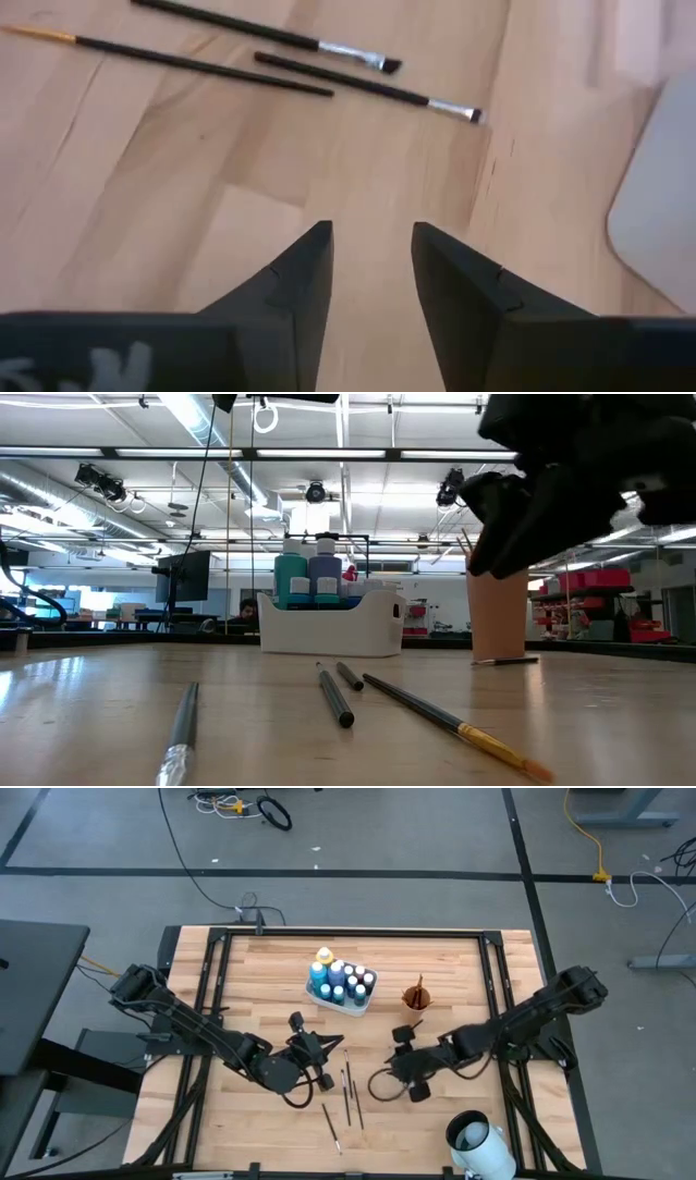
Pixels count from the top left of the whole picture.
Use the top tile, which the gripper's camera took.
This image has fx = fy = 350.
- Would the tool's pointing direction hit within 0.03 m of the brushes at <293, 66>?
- No.
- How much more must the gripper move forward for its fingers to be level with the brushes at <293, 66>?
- Looks like 12 cm.
